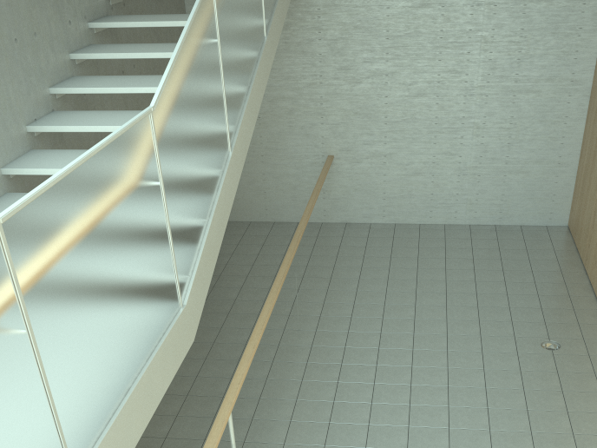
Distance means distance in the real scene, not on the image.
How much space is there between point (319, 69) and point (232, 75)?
4.41 meters

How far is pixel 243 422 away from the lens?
5910mm

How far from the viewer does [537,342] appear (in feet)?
22.9

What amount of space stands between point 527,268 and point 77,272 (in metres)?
6.67

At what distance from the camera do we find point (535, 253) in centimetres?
901

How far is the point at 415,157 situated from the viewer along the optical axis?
32.4 ft

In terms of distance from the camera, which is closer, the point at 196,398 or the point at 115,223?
the point at 115,223

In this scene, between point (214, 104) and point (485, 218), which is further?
point (485, 218)

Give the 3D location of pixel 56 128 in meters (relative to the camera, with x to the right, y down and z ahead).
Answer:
(-1.71, -0.63, 5.77)

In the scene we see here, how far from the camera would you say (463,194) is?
32.5 ft

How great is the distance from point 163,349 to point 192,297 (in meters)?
0.57

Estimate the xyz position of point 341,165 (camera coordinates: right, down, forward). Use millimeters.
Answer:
(550, -693, 10047)

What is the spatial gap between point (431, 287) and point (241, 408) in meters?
3.00

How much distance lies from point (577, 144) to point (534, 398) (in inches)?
173

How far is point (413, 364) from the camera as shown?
6682mm

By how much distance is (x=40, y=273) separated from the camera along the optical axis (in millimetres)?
2635

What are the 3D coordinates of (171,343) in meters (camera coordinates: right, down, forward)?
(-0.67, 0.61, 3.90)

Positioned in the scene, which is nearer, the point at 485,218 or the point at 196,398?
the point at 196,398

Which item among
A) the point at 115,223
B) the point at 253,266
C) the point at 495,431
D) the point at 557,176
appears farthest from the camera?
the point at 557,176

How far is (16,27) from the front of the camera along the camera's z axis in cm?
580

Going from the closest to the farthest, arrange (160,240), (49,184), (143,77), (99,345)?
(49,184) → (99,345) → (160,240) → (143,77)

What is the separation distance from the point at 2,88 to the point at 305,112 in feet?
16.0

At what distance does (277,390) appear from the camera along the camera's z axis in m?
6.36
